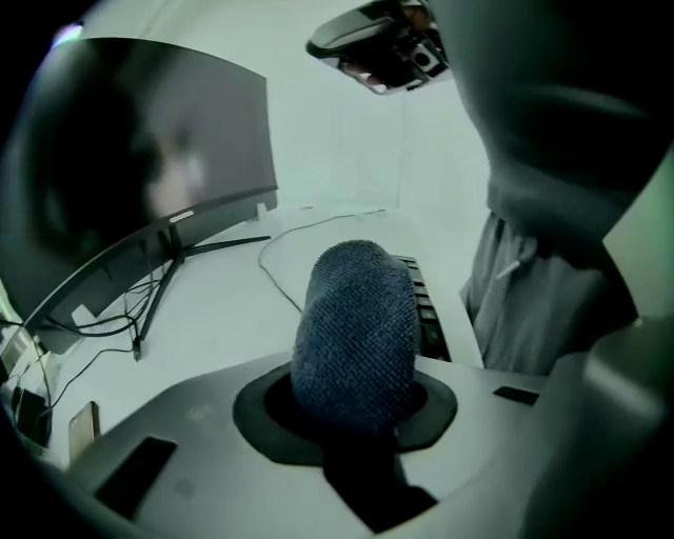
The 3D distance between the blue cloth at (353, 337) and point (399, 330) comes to 2.0 centimetres.
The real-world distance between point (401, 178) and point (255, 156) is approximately 57.3 centimetres.
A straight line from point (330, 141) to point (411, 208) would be 47.9 centimetres long.
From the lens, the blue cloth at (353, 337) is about 6.2 centimetres away.
